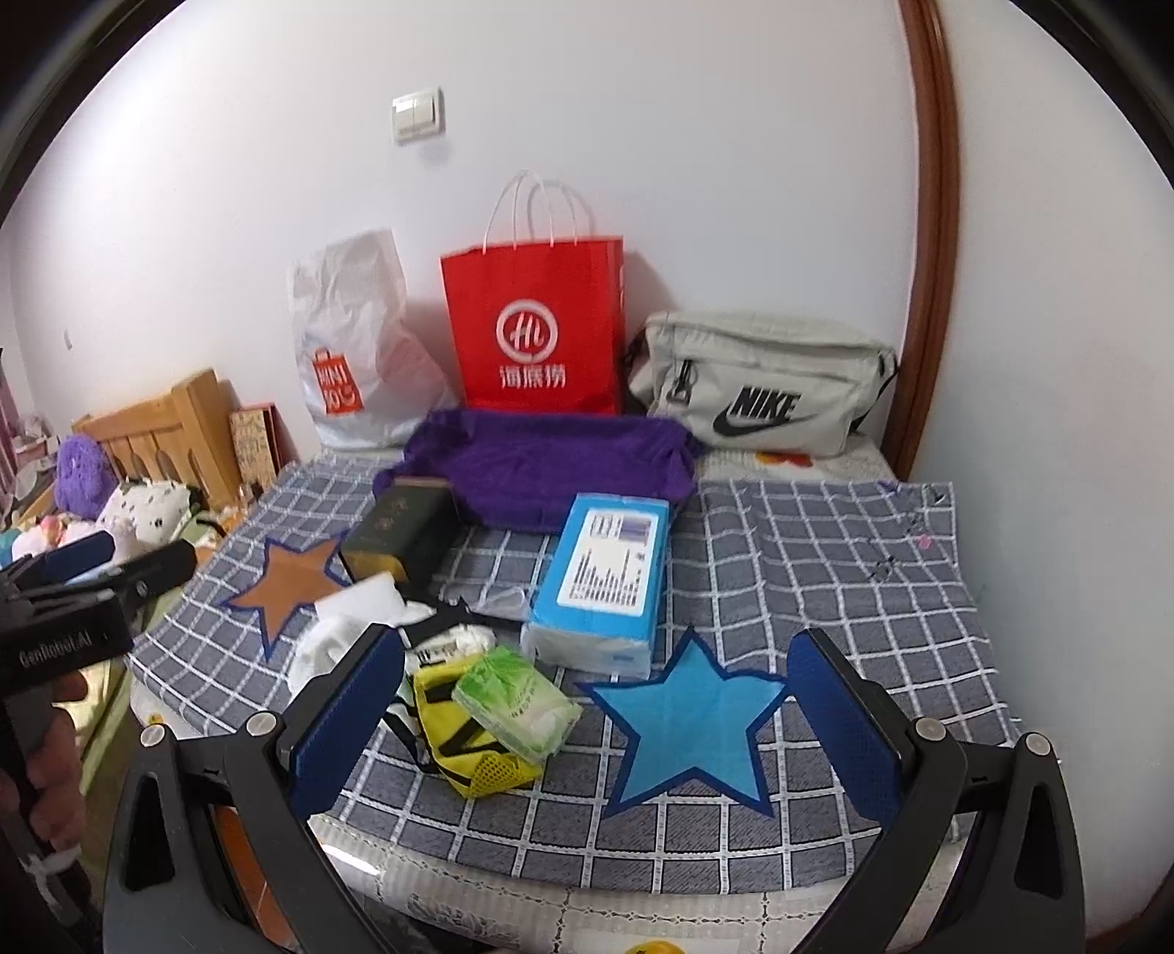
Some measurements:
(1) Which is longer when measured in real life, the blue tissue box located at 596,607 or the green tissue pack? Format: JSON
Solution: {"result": "blue tissue box"}
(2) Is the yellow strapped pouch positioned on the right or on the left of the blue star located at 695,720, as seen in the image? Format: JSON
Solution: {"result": "left"}
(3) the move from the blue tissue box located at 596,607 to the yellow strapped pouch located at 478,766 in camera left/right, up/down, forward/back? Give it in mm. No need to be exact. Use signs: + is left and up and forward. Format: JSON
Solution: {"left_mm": 76, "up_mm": -94, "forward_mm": -73}
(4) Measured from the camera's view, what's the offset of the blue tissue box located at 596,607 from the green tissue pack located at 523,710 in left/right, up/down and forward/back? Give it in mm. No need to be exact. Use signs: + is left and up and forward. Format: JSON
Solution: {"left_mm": -48, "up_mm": 59, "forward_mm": 52}
